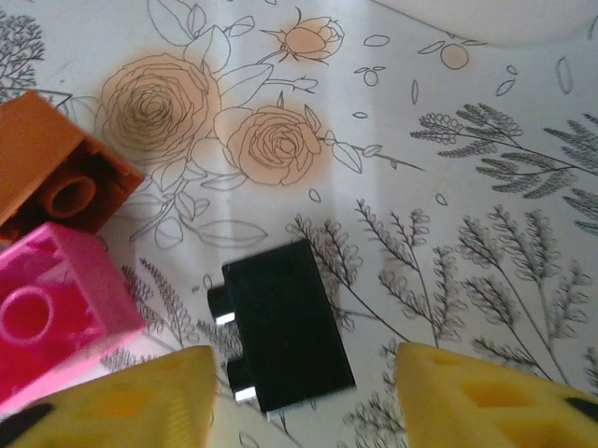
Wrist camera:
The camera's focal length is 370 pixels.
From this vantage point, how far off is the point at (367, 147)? 11.2 cm
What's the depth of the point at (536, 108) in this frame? 11.3 cm
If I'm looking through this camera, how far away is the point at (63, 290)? 8.7 cm
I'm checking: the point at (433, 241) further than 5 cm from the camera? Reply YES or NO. YES
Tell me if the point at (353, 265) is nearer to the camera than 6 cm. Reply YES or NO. NO
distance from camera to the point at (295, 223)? 10.8 cm
